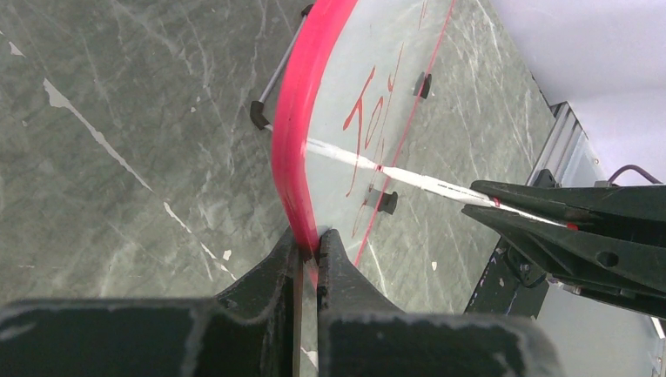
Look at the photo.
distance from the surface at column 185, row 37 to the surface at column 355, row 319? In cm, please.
32.6 cm.
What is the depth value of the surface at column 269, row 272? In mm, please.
95 mm.
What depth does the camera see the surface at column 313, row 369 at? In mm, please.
54 mm.
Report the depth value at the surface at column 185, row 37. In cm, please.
30.4 cm.
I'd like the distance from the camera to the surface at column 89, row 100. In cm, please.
25.8 cm.
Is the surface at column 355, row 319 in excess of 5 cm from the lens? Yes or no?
No.
